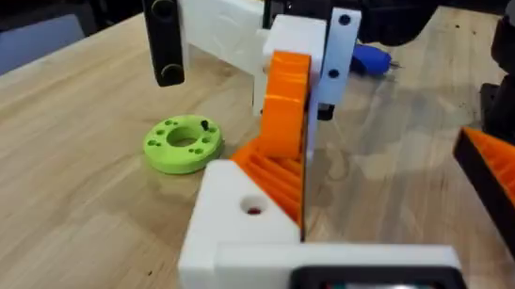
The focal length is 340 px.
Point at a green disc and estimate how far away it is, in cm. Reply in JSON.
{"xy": [184, 139], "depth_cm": 42.7}
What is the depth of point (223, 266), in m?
0.127
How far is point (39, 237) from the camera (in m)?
0.315
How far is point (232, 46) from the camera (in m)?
0.275
